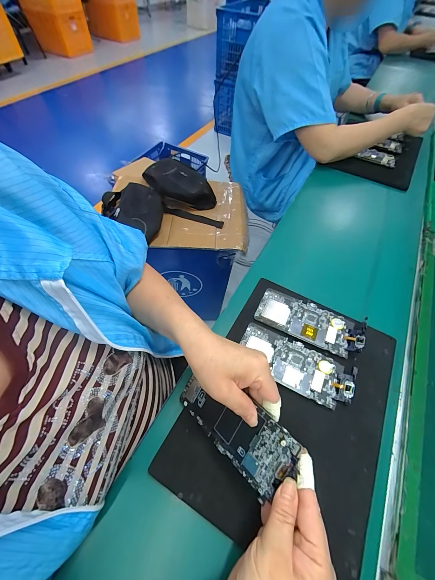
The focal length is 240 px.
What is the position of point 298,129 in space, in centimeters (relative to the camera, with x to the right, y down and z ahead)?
(22.2, -43.9, 66.6)

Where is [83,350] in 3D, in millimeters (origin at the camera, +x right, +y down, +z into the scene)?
(-136, 61, 246)

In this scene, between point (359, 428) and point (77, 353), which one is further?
point (359, 428)

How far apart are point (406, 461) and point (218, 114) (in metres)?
2.66

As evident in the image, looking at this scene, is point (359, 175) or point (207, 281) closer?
point (359, 175)

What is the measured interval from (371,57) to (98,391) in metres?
1.91

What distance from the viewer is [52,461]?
0.21 m

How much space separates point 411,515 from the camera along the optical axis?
0.28 m

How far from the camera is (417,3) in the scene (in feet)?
5.47

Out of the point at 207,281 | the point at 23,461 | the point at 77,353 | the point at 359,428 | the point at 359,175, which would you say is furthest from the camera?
the point at 207,281

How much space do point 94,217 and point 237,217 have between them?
0.59 metres

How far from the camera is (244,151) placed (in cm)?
91.0

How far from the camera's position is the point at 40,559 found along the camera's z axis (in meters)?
0.19

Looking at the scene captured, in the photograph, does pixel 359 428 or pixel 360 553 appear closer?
pixel 360 553

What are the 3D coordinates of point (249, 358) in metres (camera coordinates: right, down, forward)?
(0.035, 0.074, 0.266)

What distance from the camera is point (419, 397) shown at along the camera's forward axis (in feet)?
1.14

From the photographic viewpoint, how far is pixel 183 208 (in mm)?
799

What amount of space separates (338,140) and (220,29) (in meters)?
1.72

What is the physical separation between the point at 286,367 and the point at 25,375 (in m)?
0.32

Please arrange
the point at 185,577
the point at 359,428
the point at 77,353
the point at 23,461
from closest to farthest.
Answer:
the point at 23,461 → the point at 77,353 → the point at 185,577 → the point at 359,428

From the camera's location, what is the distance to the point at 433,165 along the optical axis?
667mm

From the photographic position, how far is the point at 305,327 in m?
0.41

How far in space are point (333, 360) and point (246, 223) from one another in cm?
53.6
